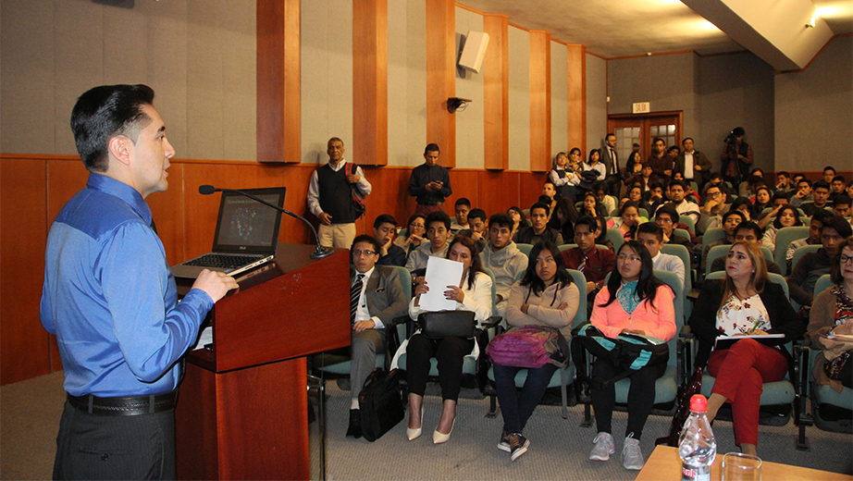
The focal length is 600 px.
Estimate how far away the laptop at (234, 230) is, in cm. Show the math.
Edge pixels: (172, 273), (285, 188)
True size ≈ 45.3 cm
Size in pixels = √((285 - 172)² + (273 - 188)²) = 141 px
Depth = focal length · true size / size in pixels = 600 · 45.3 / 141 = 192.8 cm
